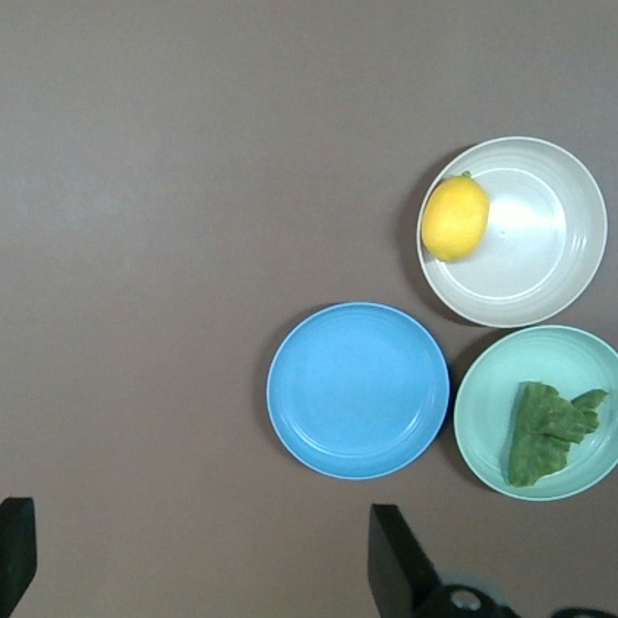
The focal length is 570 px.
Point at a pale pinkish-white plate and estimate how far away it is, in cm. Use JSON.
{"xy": [533, 237], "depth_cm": 60.7}
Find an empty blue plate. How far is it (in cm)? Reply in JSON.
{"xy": [358, 390], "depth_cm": 63.6}
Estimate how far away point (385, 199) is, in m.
0.61
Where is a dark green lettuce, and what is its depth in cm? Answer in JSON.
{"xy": [545, 428], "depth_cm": 60.9}
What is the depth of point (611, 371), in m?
0.61
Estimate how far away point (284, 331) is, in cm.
63.6
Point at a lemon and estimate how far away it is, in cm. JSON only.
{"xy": [454, 217], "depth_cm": 55.6}
